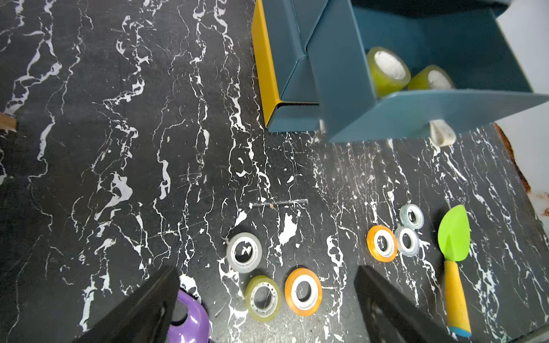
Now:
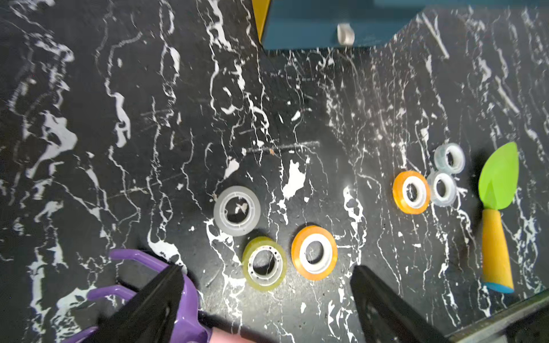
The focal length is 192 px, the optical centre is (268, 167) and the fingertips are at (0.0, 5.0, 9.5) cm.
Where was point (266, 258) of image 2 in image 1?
[264, 294]
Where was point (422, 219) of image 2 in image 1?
[393, 266]
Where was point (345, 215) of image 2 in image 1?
[328, 260]
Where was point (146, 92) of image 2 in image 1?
[184, 160]
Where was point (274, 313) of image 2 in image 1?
out of view
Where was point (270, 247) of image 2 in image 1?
[268, 284]
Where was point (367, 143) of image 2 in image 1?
[344, 202]
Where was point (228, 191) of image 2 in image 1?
[238, 236]
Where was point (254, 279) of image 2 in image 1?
[254, 311]
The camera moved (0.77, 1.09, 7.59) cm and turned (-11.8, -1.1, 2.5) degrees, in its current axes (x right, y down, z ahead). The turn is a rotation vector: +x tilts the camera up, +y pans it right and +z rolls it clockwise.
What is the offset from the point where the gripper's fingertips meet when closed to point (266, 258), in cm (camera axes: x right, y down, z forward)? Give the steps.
Same point in image 1: (264, 294)
Lens distortion: small, but non-square pixels can throw off triangulation
Depth ≈ 20.8 cm
Right of the camera ≈ -0.3 cm
Down from the camera ≈ 9.3 cm
From the fingertips = (right, down, depth) - fingertips = (-0.3, 9.3, 20.8) - (0.0, 5.0, 9.5) = (-0.3, 4.3, 11.3) cm
Between the fingers? no
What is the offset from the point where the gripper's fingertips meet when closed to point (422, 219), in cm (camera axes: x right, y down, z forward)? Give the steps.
Same point in image 1: (393, 266)
Lens distortion: small
Corrected for the turn = (393, 266) rotated by (11.8, 1.1, -2.5) degrees = (392, 216)
Shift in x = 392 - 422 = -30 px
Pixels from centre = 392 - 268 = 124 px
Depth = (focal length · move right - pixels from centre · move ahead) / shift = (192 · 0.77 - 124 · 7.59) / (-30) = (147.84 - 941.16) / (-30) = -793.32 / (-30) = 26.4 cm
Right of the camera ≈ 21.2 cm
Down from the camera ≈ 6.7 cm
From the fingertips = (right, down, depth) - fingertips = (21.2, 6.7, 26.4) - (0.0, 5.0, 9.5) = (21.2, 1.7, 16.9) cm
Between the fingers? no
